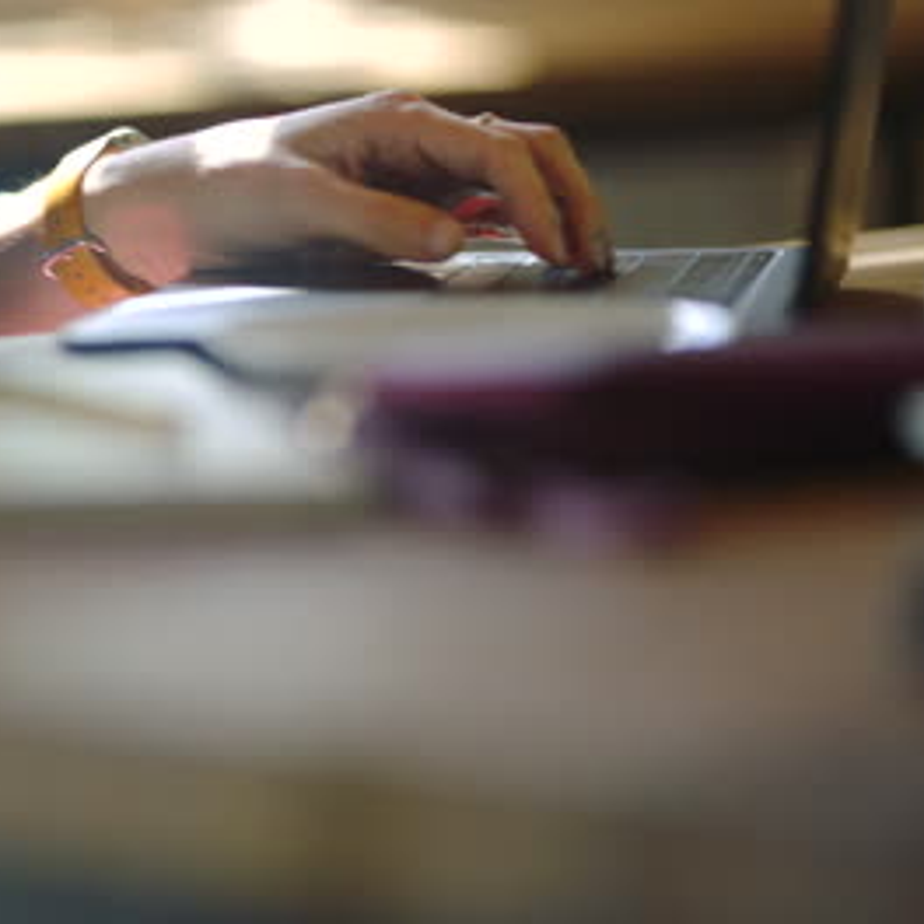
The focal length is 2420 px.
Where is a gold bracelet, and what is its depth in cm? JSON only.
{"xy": [75, 236], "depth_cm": 91.9}
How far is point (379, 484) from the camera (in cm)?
49.7
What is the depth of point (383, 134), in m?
0.80
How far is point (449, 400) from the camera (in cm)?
49.7
